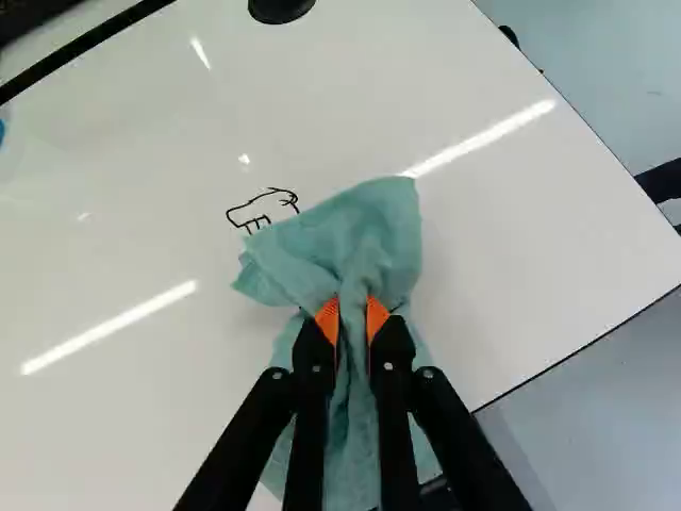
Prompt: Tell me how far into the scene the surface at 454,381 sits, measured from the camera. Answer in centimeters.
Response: 21.1 cm.

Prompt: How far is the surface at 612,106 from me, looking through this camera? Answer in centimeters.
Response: 107.9 cm.

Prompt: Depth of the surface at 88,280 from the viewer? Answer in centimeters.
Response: 25.9 cm.

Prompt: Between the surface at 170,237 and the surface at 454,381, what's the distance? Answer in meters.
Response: 0.304 m.

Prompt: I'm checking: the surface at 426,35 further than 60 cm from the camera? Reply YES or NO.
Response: NO.

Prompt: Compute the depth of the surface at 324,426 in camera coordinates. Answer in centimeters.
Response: 10.0 cm.

